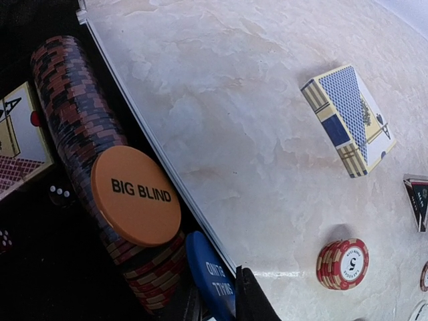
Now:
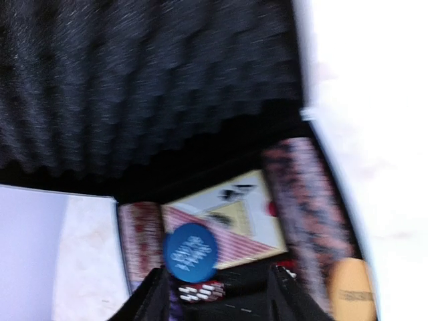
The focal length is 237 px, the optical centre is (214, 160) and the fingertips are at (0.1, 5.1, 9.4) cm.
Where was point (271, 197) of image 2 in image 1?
[36, 107]
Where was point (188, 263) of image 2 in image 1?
out of view
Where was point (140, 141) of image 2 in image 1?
out of view
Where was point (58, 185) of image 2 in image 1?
out of view
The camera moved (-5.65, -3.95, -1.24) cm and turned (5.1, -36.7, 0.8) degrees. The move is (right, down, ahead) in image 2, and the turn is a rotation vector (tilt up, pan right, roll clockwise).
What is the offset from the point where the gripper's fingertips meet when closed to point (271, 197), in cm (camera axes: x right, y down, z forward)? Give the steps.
In image 1: (36, 107)
Lens distortion: too large to triangulate
Estimated depth ≈ 16.7 cm
Right of the camera = (x - centre x) · depth / focal length = (271 - 214) · 16.7 / 237 = 4.0 cm
Down from the camera = (y - centre y) · depth / focal length = (197 - 160) · 16.7 / 237 = 2.6 cm
From the fingertips = (right, down, depth) - fingertips = (4.0, 2.6, 16.7) - (0.1, 5.1, 9.4) = (3.9, -2.5, 7.3) cm
Between the fingers? no
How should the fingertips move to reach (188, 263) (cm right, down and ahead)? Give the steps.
In image 1: out of view, so can't triangulate
Estimated depth ≈ 17.4 cm
Right of the camera ≈ -2.0 cm
Down from the camera ≈ 8.1 cm
From the fingertips = (right, down, depth) - fingertips = (-2.0, 8.1, 17.4) - (0.1, 5.1, 9.4) = (-2.1, 3.0, 8.0) cm
Between the fingers? no
